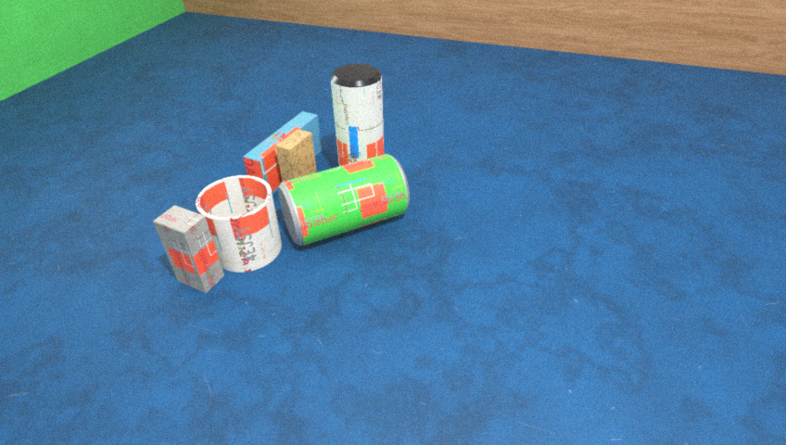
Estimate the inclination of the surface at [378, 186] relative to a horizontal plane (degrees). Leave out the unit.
49
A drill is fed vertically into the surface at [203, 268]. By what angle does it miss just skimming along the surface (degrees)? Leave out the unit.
0
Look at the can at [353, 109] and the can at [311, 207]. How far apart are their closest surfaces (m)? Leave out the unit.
0.01
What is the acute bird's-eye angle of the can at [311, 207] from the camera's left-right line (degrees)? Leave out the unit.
26
